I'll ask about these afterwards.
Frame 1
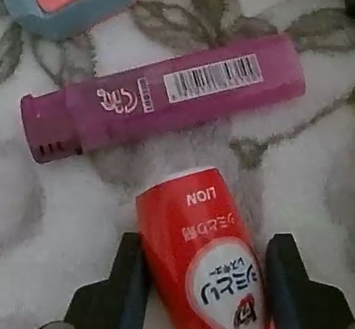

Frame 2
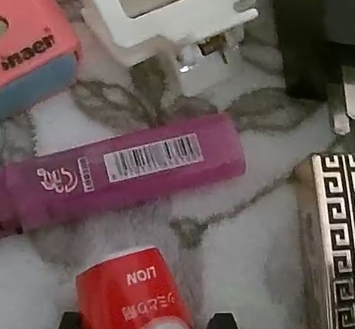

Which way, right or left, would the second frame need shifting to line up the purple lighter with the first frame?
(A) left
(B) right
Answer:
B
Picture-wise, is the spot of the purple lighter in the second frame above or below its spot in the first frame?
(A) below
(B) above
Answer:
A
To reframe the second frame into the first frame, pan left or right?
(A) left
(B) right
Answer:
A
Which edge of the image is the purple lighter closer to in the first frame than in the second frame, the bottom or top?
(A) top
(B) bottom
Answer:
A
